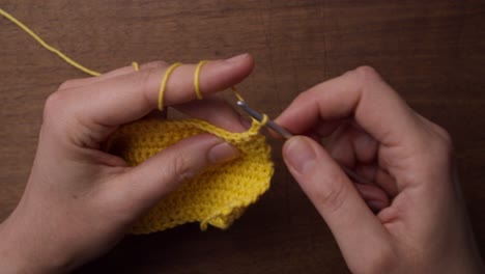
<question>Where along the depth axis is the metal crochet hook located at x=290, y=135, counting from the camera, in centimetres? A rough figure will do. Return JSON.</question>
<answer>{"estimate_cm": 31}</answer>
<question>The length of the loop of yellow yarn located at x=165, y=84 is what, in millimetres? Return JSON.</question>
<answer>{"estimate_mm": 22}</answer>
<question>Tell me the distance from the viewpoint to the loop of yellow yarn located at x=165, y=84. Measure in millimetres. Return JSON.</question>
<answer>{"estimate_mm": 286}</answer>
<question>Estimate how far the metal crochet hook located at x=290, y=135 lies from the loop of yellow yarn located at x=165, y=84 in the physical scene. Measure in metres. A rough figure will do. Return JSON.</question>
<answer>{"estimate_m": 0.07}</answer>
